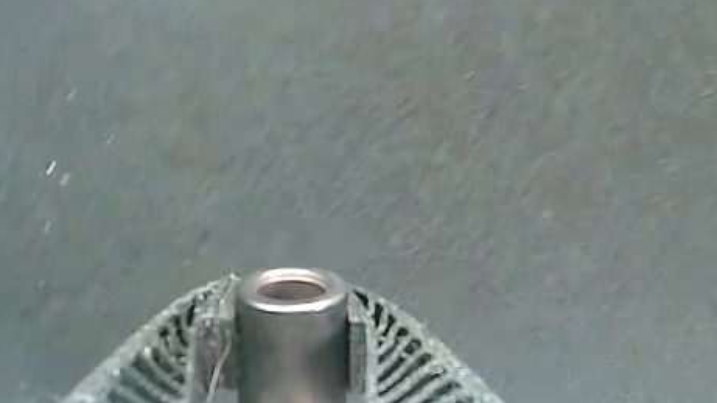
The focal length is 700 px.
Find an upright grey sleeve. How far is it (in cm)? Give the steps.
Location: (290, 397)
Opposite edges: (237, 386), (349, 386)
Size in pixels = 349 − 237 = 112 px
Physical size ≈ 2.0 cm
Depth = focal length × physical size / size in pixels = 700 × 2.0 / 112 = 12.5 cm
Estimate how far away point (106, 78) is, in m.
0.185
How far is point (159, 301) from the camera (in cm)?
17.7
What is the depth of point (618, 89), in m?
0.255
